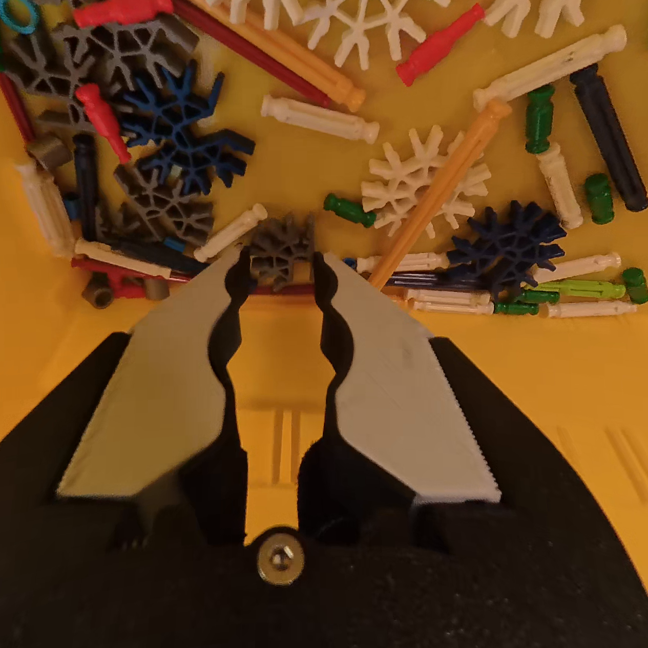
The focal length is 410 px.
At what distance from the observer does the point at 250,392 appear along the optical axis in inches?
5.68

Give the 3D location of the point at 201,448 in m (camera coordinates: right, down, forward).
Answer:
(-0.021, 0.021, 0.069)

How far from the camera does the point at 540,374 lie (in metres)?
0.166

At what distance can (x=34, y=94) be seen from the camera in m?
0.101

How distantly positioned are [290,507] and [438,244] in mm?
101

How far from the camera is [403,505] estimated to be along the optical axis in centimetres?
6.8

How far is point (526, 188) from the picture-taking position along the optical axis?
136mm

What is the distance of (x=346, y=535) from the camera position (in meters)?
0.112

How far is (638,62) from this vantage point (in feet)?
0.357

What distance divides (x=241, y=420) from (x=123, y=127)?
97 mm

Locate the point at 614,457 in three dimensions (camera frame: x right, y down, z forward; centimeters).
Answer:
(9.4, 4.3, 14.9)

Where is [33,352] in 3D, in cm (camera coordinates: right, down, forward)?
(-9.9, 0.9, 13.1)

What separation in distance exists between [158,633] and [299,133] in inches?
4.54

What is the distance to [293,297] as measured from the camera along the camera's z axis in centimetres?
16.9

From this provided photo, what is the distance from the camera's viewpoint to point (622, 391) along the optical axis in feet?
0.542
